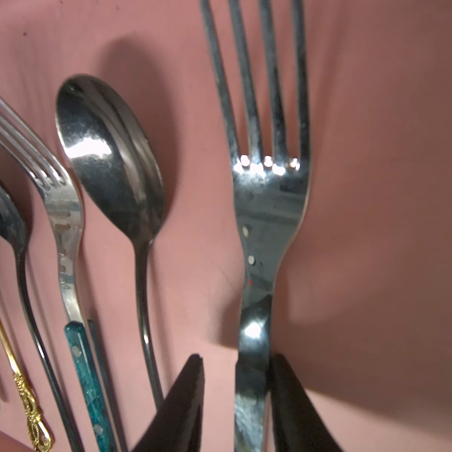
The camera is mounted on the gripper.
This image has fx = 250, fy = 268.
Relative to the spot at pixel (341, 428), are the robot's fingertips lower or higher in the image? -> The robot's fingertips are higher in the image.
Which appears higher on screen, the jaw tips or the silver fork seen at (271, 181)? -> In the photo, the silver fork seen at (271, 181) appears higher than the jaw tips.
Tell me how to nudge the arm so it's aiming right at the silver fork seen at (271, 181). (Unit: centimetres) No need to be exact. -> 1 cm to the right and 6 cm up in the tool frame.
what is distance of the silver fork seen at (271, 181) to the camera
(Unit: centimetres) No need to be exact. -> Approximately 8 cm.
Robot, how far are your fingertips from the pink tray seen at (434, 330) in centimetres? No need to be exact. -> The fingertips are 6 cm from the pink tray.
